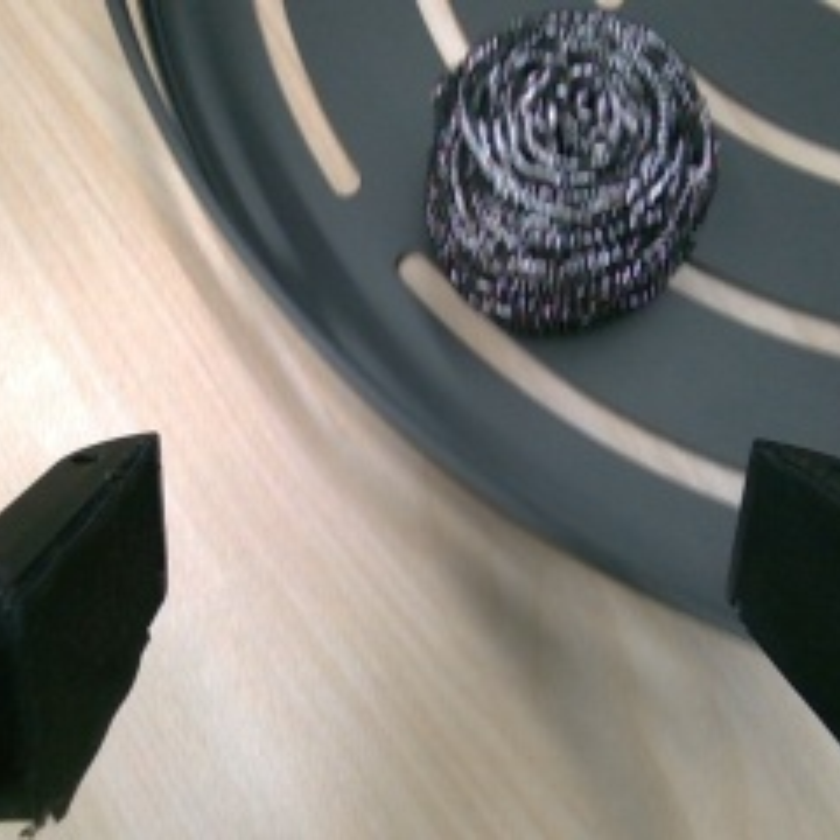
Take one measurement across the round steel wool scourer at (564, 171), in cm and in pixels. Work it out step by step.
Physical span ≈ 5.8 cm
Opposite edges: (428, 171), (715, 171)
Apparent span = 715 − 428 = 287 px
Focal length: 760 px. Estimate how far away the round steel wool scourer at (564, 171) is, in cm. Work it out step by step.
Depth = focal length × physical span ÷ apparent span = 760 × 5.8 ÷ 287 = 15.4 cm
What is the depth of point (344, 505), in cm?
18.1
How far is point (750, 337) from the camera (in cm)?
17.7
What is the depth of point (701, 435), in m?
0.175
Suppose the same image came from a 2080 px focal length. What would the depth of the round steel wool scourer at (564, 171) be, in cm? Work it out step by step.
Depth = focal length × physical span ÷ apparent span = 2080 × 5.8 ÷ 287 = 42.0 cm
